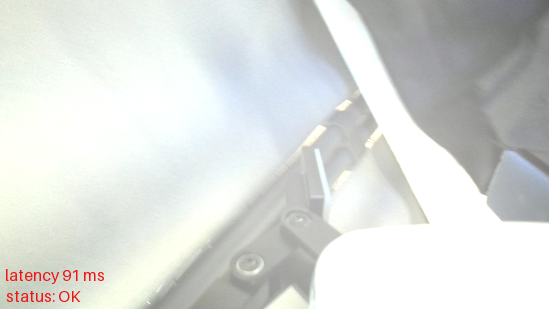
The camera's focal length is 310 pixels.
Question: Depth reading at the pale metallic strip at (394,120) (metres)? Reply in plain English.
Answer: Its depth is about 0.243 meters.

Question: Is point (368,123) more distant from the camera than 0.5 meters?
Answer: Nope

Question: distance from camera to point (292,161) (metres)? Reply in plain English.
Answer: It's about 0.215 meters away.

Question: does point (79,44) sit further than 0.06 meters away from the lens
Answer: Yep

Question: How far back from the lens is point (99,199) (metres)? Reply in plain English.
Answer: Its depth is about 0.146 meters.

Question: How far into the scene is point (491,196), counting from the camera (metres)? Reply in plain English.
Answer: The depth is 0.147 meters.

